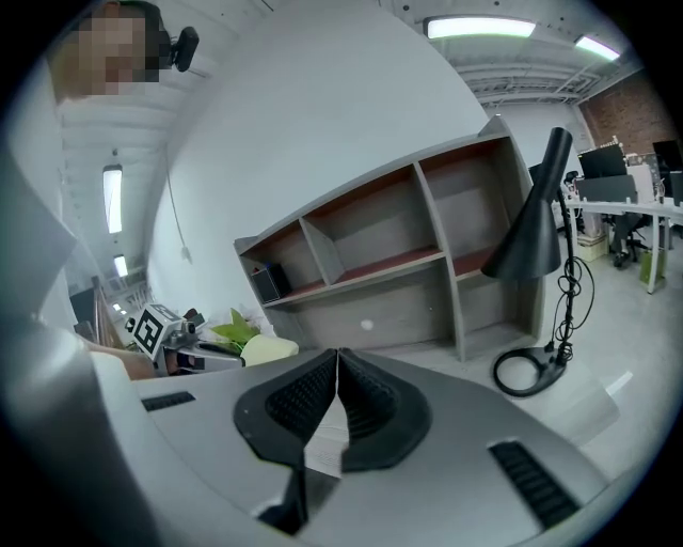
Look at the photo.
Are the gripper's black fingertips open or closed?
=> Closed, tips together
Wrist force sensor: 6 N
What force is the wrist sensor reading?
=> The wrist force sensor reads 6 N.
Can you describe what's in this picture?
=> A fisheye view past a gripper shows a grey shelf unit with reddish-brown surfaces, a black lamp, a plant and a black-and-white marker in a white-walled office, with desks in the background and part of a person at the upper left.
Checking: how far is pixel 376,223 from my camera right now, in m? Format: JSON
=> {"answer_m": 0.487}
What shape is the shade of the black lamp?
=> Roughly a cone
